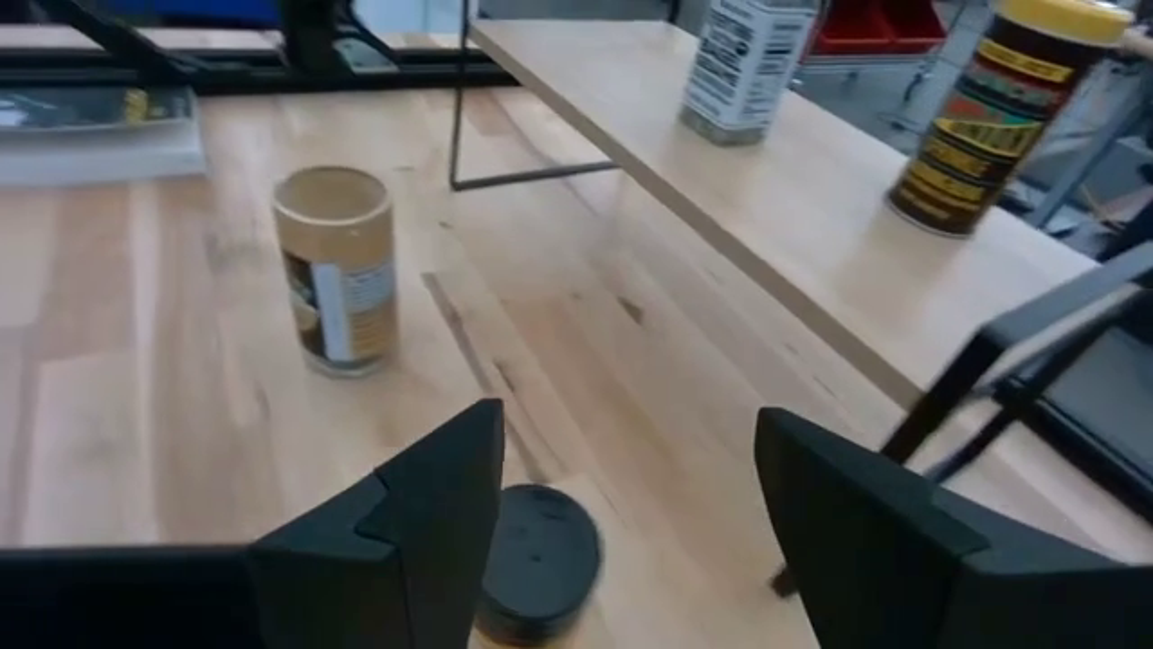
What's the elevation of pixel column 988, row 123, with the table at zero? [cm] Its height is 20.3 centimeters.
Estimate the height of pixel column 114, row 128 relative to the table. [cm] It's 2.3 centimeters up.
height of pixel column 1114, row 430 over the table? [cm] Its height is 1.9 centimeters.
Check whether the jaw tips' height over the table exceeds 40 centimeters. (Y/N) N
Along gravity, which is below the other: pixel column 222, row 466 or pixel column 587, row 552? It's pixel column 222, row 466.
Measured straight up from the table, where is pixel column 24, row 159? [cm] It's 1.6 centimeters up.
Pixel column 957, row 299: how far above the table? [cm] Its height is 14.7 centimeters.
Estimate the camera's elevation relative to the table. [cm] The camera is at 28.2 centimeters.
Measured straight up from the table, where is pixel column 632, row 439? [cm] It's 0.0 centimeters up.
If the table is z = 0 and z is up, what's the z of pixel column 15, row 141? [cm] Its height is 1.9 centimeters.
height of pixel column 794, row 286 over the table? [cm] It's 14.7 centimeters up.
